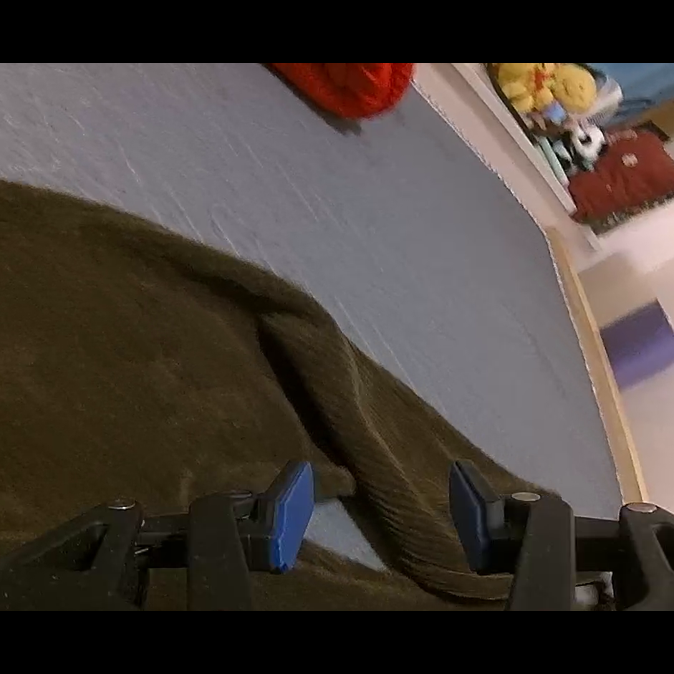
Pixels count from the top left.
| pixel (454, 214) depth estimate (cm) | 99.9 |
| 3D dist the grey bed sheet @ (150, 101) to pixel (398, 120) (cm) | 67.8 |
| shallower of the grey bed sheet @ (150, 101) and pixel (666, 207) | grey bed sheet @ (150, 101) |
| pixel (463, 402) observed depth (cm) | 66.3 |
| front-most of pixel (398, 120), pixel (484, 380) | pixel (484, 380) |
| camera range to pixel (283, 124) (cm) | 66.9 |
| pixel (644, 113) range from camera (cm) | 183.7 |
